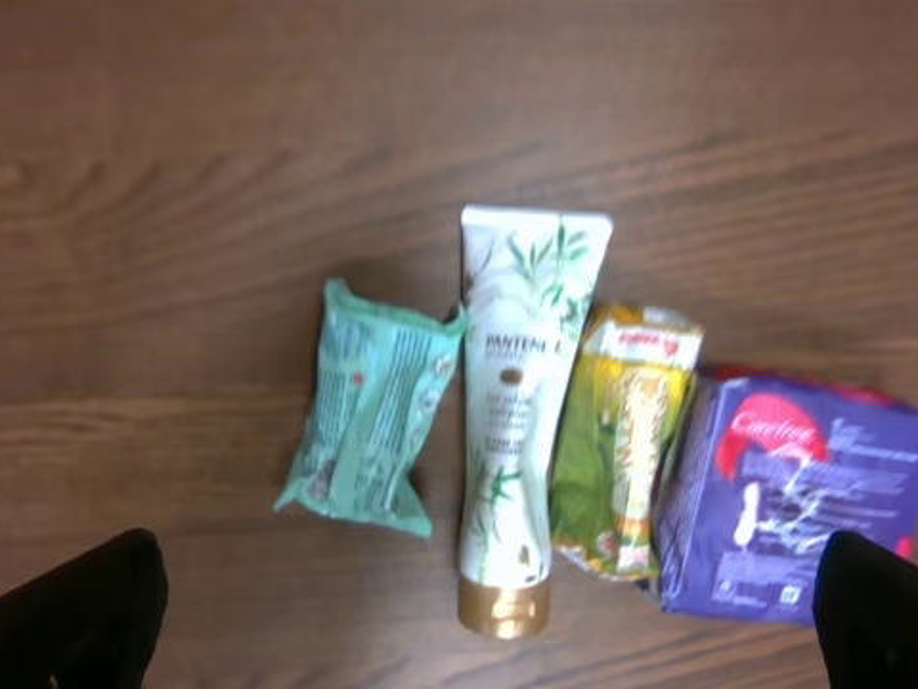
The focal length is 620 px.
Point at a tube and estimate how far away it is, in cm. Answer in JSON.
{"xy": [534, 249], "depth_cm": 31.2}
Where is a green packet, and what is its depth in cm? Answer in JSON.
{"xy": [389, 351], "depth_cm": 30.3}
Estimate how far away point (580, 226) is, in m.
0.311
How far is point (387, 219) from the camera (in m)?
0.325
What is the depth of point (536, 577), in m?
0.306
